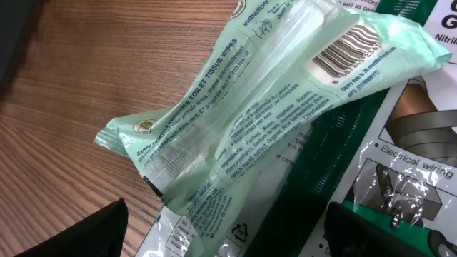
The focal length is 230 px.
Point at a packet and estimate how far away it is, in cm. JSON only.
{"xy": [246, 110], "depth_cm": 8.3}
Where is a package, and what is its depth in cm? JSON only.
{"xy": [397, 186], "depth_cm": 8.5}
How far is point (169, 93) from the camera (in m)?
0.158
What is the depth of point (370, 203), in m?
0.088
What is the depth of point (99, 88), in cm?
18.8
